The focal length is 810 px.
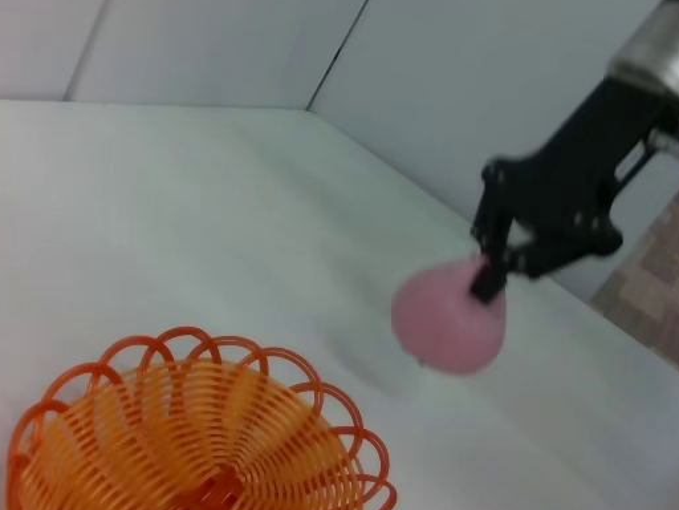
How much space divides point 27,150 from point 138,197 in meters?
0.07

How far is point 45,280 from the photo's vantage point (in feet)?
1.32

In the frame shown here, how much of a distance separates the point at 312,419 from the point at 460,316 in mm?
132

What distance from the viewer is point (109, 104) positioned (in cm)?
64.2

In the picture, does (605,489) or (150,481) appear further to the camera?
(605,489)

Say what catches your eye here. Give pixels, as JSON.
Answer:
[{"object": "peach", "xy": [450, 319]}]

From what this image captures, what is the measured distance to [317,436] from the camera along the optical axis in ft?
1.05

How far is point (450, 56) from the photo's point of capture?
2.853ft

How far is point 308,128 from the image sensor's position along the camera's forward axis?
33.84 inches

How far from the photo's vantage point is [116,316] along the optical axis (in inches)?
16.08

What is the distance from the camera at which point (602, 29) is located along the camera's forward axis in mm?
800

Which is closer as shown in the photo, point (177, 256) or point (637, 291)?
point (177, 256)

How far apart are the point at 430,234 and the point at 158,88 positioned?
279 mm

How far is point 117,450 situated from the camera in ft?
1.00

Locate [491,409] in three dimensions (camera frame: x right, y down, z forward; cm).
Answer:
(9.6, 9.9, 52.3)

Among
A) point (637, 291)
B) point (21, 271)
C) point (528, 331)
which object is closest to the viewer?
point (21, 271)

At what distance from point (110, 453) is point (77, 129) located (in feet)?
1.09

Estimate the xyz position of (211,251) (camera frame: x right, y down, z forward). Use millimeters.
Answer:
(-83, -2, 517)
